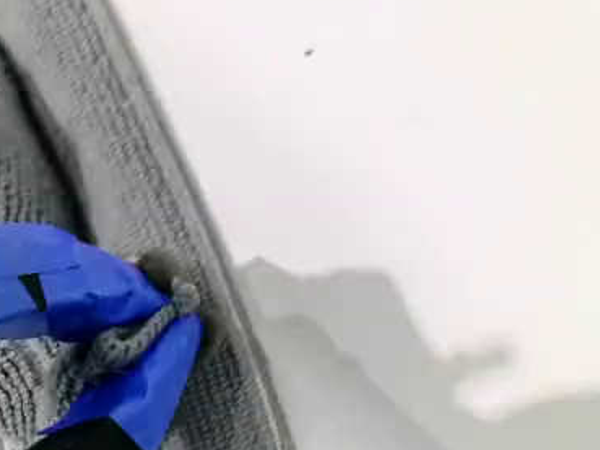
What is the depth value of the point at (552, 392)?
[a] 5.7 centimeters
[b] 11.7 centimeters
[b] 11.7 centimeters
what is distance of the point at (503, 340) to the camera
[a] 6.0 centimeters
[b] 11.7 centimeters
[b] 11.7 centimeters
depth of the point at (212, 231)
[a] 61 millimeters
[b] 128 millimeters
[b] 128 millimeters
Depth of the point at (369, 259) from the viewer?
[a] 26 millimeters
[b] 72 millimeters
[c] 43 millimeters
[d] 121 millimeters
[d] 121 millimeters
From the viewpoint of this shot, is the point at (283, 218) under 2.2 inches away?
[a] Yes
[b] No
[b] No
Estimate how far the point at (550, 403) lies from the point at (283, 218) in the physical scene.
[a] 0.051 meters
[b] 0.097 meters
[a] 0.051 meters
